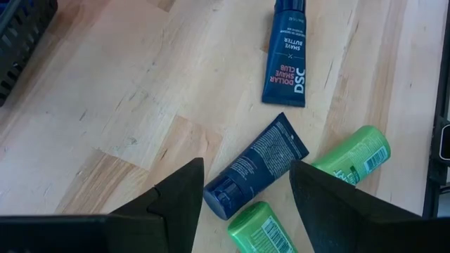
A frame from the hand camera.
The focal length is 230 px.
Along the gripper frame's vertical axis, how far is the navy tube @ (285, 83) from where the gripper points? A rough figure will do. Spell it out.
Up: two centimetres
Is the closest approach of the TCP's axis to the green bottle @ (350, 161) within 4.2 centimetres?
No
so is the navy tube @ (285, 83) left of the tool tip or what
No
